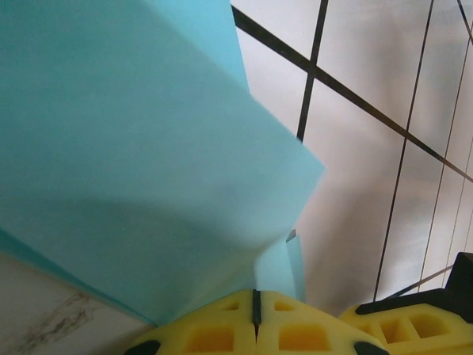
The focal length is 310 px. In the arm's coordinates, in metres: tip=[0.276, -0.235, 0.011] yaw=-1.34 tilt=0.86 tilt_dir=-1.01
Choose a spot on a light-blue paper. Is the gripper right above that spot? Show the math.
Light-blue paper: at (150, 181)
Going straight down, the gripper lands at: (248, 301)
Gap right in the picture ≈ -0.029 m
Gap up in the picture ≈ 0.041 m
Picture right, in the arm's axes = (cos(yaw), sin(yaw)) = (cos(-1.34), sin(-1.34)) = (0.229, -0.973)
Picture up, in the arm's axes = (-sin(yaw), cos(yaw)) = (0.973, 0.229)
Move = gap right * picture right + gap up * picture up = -0.029 * (0.229, -0.973) + 0.041 * (0.973, 0.229) = (0.033, 0.038) m
New position = tip + move = (0.276, -0.235) + (0.033, 0.038) = (0.309, -0.197) m
Distance to move = sqrt(0.033^2 + 0.038^2) = 0.050 m
Lined up (within 0.02 m)? 0.050 >= 0.02, so no
